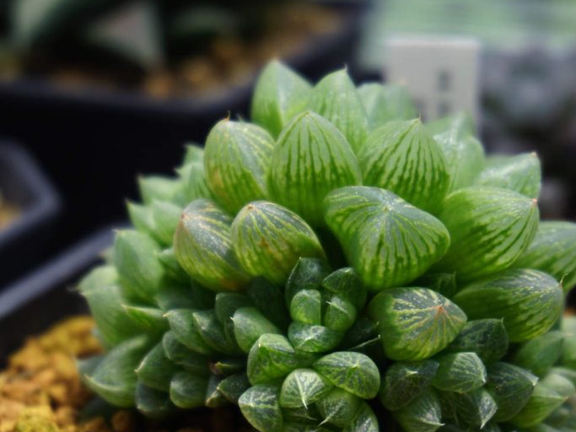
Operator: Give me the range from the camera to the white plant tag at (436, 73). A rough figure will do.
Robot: 0.24 m
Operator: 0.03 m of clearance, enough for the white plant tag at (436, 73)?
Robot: yes
